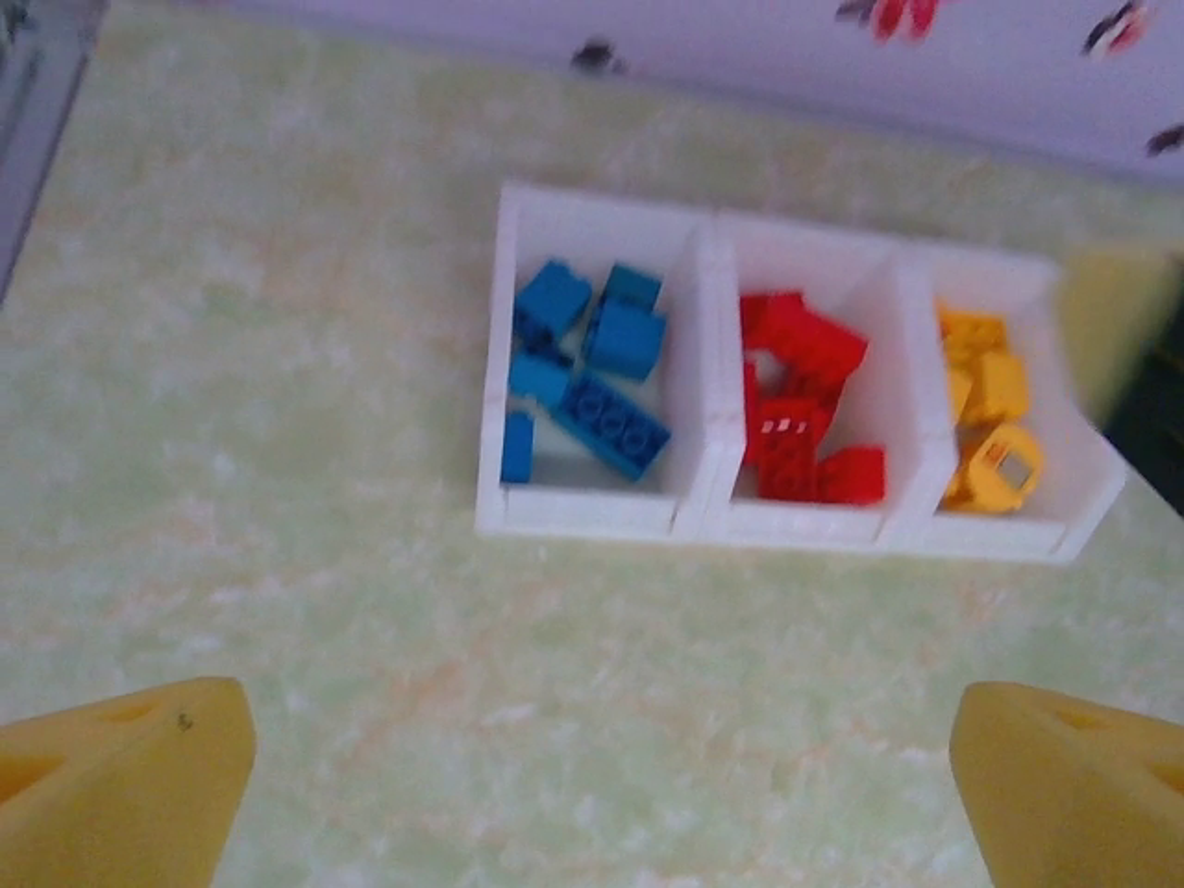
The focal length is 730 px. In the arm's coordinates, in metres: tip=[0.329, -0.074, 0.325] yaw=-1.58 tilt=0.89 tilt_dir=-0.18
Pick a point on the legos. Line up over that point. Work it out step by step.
Legos: pixel (596, 413)
Spot straight below the gripper: (479, 704)
Gap right in the image: about 0.055 m
Gap up in the image: about 0.160 m
Image right, in the arm's axes = (cos(yaw), sin(yaw)) = (cos(-1.58), sin(-1.58)) = (-0.009, -1.000)
Image up, in the arm's axes = (-sin(yaw), cos(yaw)) = (1.000, -0.009)
Move = gap right * image right + gap up * image up = 0.055 * (-0.009, -1.000) + 0.160 * (1.000, -0.009) = (0.160, -0.056) m
Target = tip + move = (0.329, -0.074) + (0.160, -0.056) = (0.489, -0.130) m
Length of the move = sqrt(0.160^2 + (-0.056)^2) = 0.170 m
Lined up before the move (within 0.02 m)? 0.170 >= 0.02, so no
